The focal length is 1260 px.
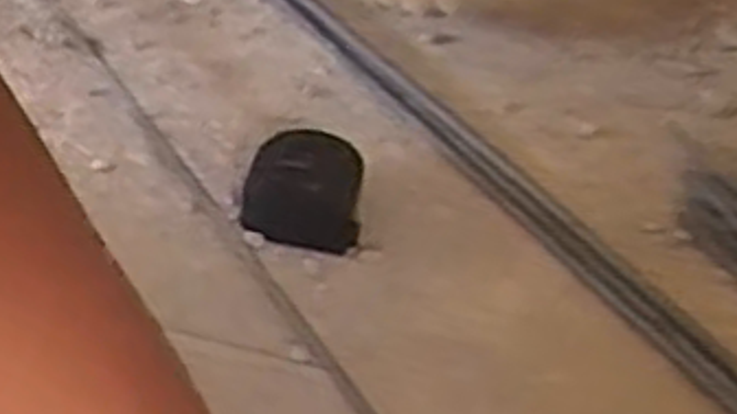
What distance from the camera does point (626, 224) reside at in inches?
29.68

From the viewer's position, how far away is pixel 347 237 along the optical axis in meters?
0.678

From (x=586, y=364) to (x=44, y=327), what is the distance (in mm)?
492

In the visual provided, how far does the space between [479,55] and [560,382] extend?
1.029ft

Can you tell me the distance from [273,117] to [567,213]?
0.189 meters

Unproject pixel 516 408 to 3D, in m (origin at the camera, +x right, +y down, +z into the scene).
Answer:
(0.072, 0.099, 0.627)

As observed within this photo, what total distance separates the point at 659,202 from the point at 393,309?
194 millimetres

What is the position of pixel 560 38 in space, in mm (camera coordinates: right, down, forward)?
(132, -118, 922)

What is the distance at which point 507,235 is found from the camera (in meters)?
0.729

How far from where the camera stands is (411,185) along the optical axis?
74.5 cm

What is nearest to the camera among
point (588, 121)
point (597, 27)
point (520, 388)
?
point (520, 388)

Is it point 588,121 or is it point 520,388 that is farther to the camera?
point 588,121

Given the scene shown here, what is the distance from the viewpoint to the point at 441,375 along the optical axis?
639mm

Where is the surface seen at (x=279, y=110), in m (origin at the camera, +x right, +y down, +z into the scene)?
(-0.057, -0.061, 0.803)

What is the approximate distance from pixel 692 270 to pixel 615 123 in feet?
0.479

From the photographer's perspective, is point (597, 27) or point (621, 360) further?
point (597, 27)

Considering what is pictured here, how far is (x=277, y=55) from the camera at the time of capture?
845 mm

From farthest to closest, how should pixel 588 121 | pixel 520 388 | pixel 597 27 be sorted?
1. pixel 597 27
2. pixel 588 121
3. pixel 520 388

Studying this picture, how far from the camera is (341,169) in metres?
0.689

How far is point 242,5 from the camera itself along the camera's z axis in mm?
891

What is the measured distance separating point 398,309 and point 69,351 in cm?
47.5

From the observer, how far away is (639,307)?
0.699m

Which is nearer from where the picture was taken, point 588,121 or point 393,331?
point 393,331
